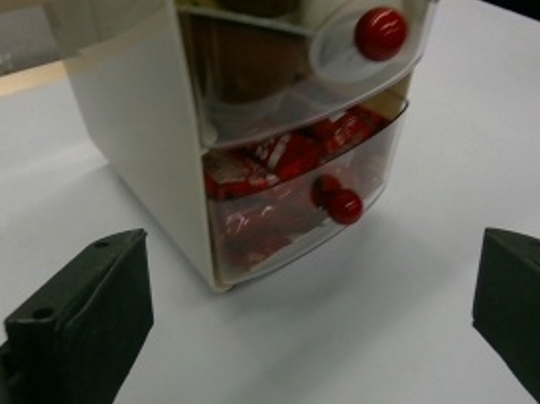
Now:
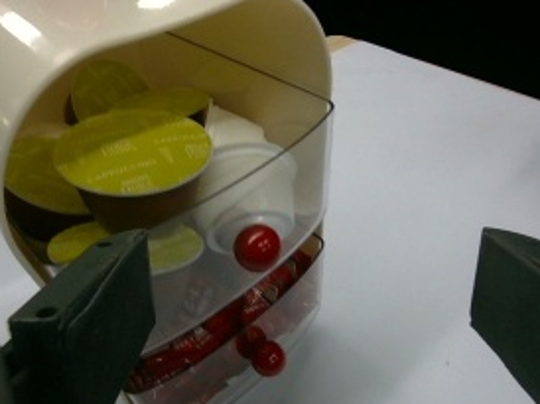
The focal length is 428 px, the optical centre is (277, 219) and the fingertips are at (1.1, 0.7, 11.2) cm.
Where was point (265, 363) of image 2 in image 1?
[341, 210]
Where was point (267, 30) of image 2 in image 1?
out of view
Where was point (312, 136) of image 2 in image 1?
out of view
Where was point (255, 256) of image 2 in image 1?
[376, 40]
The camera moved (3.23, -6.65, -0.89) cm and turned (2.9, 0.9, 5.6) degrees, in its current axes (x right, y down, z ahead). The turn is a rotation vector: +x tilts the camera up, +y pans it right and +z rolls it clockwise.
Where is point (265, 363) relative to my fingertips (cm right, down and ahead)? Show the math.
Same point in image 1: (341, 210)
Lens distortion: small
Without the rotation = (341, 210) rotated by (-2.9, -0.9, -5.6) degrees = (334, 226)
Parallax in y = 226 − 363 = -137 px
Pixels from centre = 226 − 219 = 7 px
Depth = (focal length × move down − pixels from centre × move ahead) ÷ parallax = (428 × (-6.65) − 7 × (-0.89)) ÷ (-137) = (-2846.2 − (-6.23)) ÷ (-137) = -2839.97 ÷ (-137) = 20.7 cm
Right of the camera = (x − centre x) × depth ÷ focal length = (265 − 277) × 20.7 ÷ 428 = -0.6 cm
Down from the camera = (y − centre y) × depth ÷ focal length = (363 − 219) × 20.7 ÷ 428 = 7.0 cm
From the fingertips = (right, down, depth) − fingertips = (-0.6, 7.0, 20.7) − (1.1, 0.7, 11.2) = (-1.7, 6.3, 9.5) cm
Between the fingers? no
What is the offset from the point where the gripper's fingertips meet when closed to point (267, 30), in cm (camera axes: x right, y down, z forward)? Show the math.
Same point in image 1: out of view, so can't triangulate
Estimated depth ≈ 16.7 cm
Right of the camera = (x − centre x) × depth ÷ focal length = (267 − 277) × 16.7 ÷ 428 = -0.4 cm
Down from the camera = (y − centre y) × depth ÷ focal length = (30 − 219) × 16.7 ÷ 428 = -7.4 cm
From the fingertips = (right, down, depth) − fingertips = (-0.4, -7.4, 16.7) − (1.1, 0.7, 11.2) = (-1.5, -8.1, 5.5) cm
Between the fingers? no
